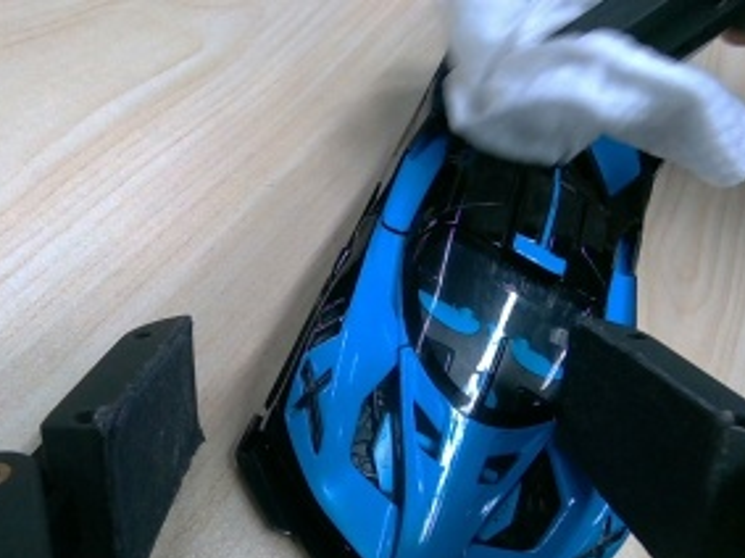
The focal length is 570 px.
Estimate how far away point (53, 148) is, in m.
0.131
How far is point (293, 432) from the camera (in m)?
0.095
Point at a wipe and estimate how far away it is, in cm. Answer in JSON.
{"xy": [548, 93], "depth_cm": 10.5}
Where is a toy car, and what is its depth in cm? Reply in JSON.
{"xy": [404, 467], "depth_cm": 9.4}
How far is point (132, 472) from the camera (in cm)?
6.6
